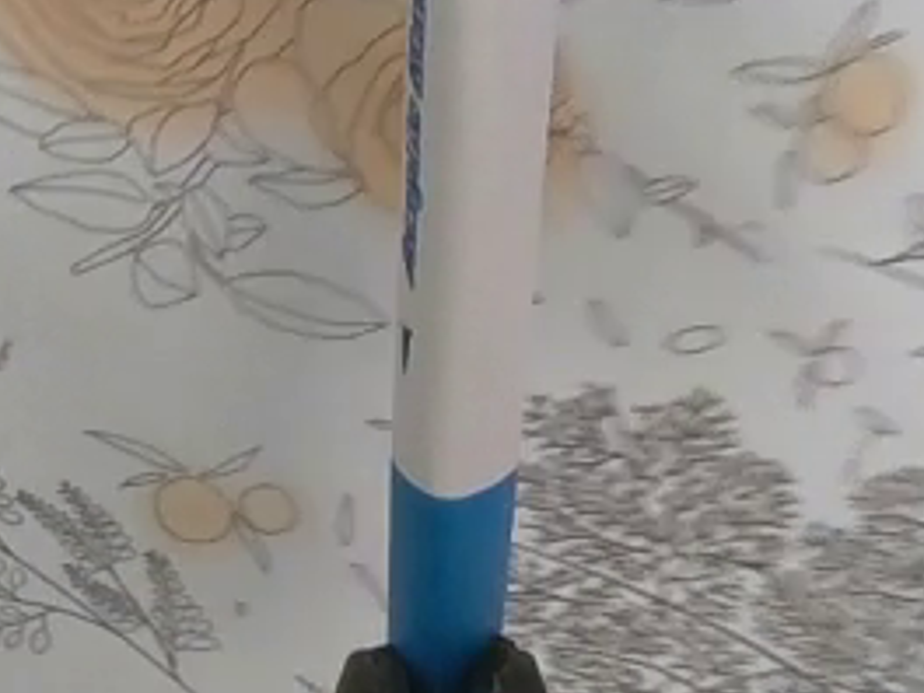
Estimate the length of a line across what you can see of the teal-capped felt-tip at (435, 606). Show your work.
Actual size ≈ 1.1 cm
Opposite edges: (394, 605), (503, 610)
Apparent size = √((503 - 394)² + (610 - 605)²) = 109 px
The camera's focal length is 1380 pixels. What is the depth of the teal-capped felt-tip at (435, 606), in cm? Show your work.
Depth = focal length · actual size / apparent size = 1380 · 1.1 / 109 = 13.9 cm
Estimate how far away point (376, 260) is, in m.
0.180
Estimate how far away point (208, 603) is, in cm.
20.8
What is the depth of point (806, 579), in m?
0.206
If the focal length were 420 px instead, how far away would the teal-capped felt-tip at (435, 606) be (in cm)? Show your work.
Depth = focal length · actual size / apparent size = 420 · 1.1 / 109 = 4.2 cm
